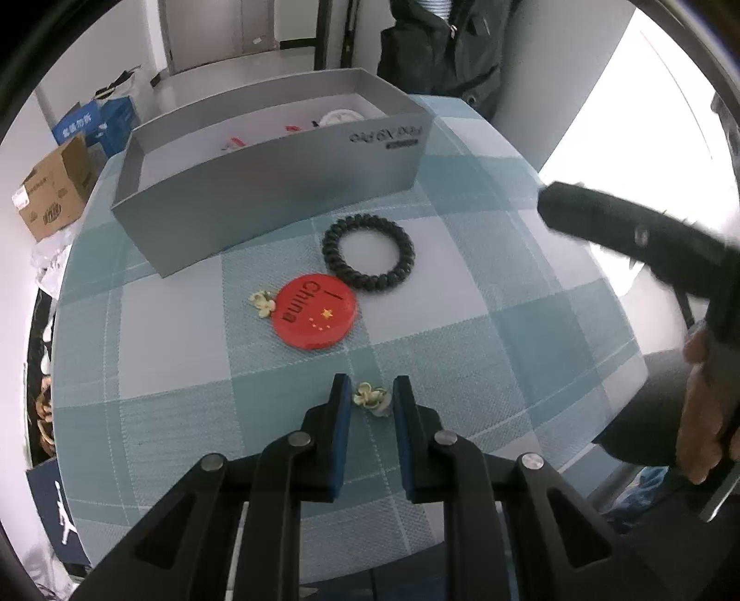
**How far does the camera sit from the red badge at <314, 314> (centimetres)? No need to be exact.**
14 cm

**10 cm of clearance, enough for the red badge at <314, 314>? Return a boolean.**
true

